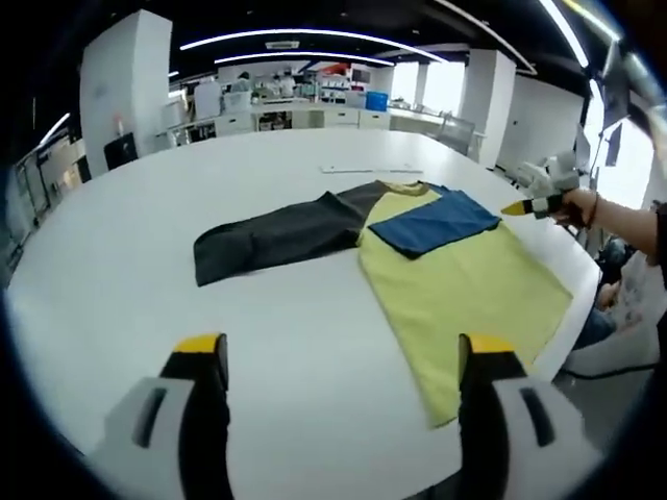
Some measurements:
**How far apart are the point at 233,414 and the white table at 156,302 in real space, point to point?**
17.1 centimeters

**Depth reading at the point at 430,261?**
29.5 centimeters

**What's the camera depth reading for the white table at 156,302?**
19.5 centimeters

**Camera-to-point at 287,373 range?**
16.8 centimeters

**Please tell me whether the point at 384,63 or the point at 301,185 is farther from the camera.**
the point at 384,63

